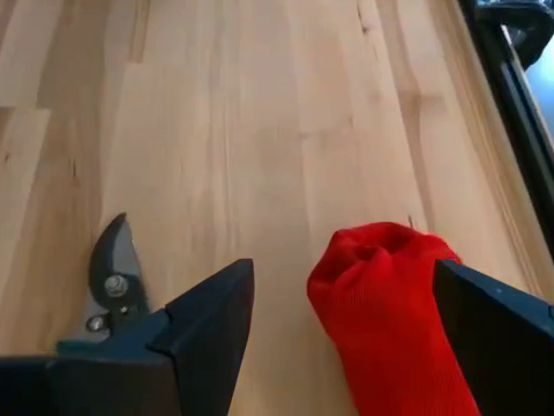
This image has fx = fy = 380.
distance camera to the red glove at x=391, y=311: 0.166 m
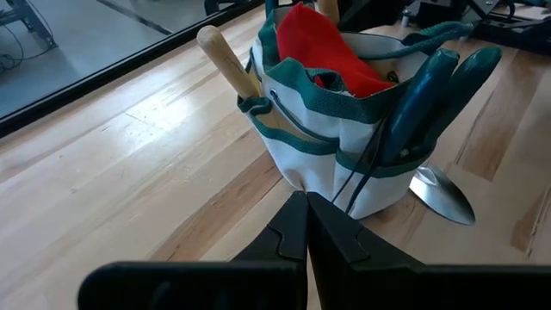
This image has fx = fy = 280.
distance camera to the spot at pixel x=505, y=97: 0.390 m
